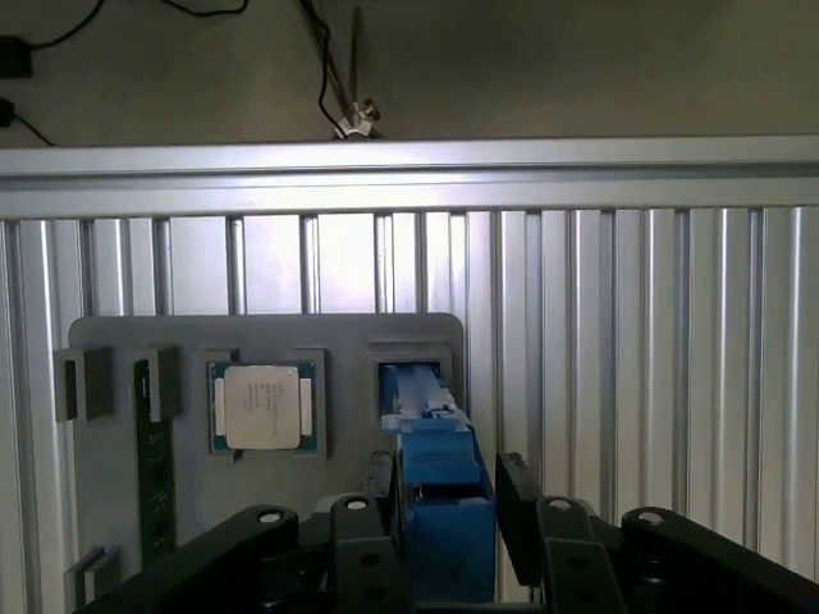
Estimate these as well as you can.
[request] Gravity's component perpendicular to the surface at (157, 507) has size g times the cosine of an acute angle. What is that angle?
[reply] about 79 deg
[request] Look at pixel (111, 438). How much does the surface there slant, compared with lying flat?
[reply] about 1 deg
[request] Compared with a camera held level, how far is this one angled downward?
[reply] about 88 deg
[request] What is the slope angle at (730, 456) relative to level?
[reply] about 0 deg
